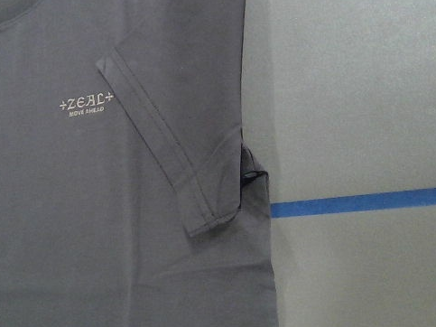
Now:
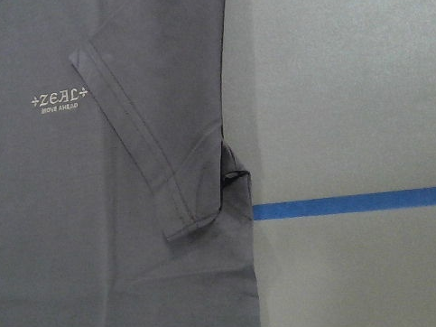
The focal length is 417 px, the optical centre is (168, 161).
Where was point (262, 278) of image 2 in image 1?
[279, 272]
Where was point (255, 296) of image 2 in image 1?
[272, 289]
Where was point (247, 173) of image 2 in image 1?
[265, 173]
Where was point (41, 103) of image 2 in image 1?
[69, 107]
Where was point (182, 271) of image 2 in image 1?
[203, 265]
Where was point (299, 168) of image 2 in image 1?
[314, 169]
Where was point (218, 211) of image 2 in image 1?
[237, 209]
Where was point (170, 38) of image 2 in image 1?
[192, 46]
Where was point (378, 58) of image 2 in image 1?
[390, 65]
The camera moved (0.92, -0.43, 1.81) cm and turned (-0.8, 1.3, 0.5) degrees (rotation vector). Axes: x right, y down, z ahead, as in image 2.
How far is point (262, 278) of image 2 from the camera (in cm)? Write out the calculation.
In image 1: (279, 272)
Lens distortion: small
Without the rotation = (279, 272) rotated by (0.8, -1.3, -0.5) degrees = (269, 264)
Parallax in y = 264 - 278 = -14 px
Pixels from centre = 264 - 161 = 103 px
Depth = (focal length * move down - pixels from centre * move ahead) / parallax = (417 * (-0.43) - 103 * 1.81) / (-14) = (-179.31 - 186.43) / (-14) = -365.74 / (-14) = 26.1 cm
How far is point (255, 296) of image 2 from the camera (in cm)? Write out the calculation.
In image 1: (272, 289)
Lens distortion: small
Without the rotation = (272, 289) rotated by (0.8, -1.3, -0.5) degrees = (263, 281)
Parallax in y = 281 - 296 = -15 px
Pixels from centre = 281 - 161 = 120 px
Depth = (focal length * move down - pixels from centre * move ahead) / parallax = (417 * (-0.43) - 120 * 1.81) / (-15) = (-179.31 - 217.2) / (-15) = -396.51 / (-15) = 26.4 cm
